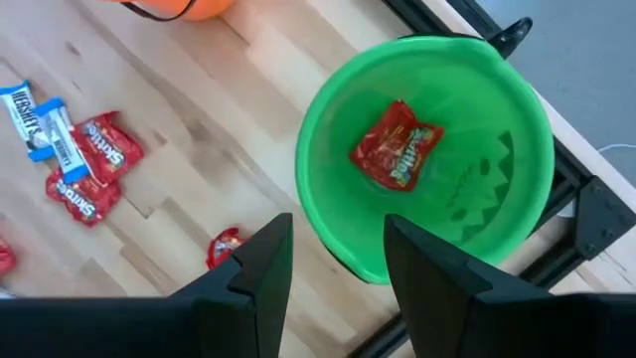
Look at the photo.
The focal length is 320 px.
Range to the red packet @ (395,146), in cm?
Roughly 32.7 cm.
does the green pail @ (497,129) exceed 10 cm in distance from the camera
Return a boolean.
True
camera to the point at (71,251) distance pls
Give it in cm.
Roughly 39.9 cm.
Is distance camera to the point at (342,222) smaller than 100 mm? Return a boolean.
False
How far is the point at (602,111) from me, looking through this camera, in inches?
Roughly 43.3 in.
